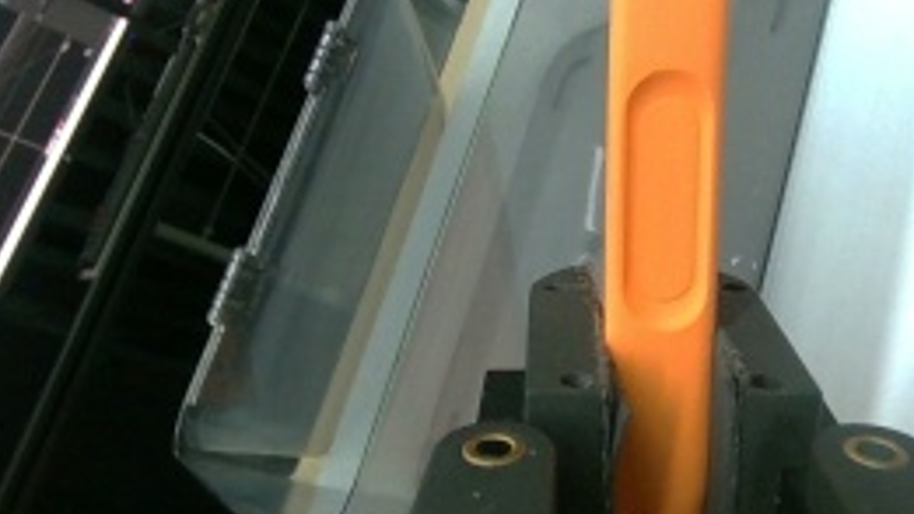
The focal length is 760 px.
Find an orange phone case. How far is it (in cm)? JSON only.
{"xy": [670, 215], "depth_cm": 8.6}
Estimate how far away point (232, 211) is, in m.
1.497
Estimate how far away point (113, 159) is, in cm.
139.4
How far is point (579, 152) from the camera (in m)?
0.319
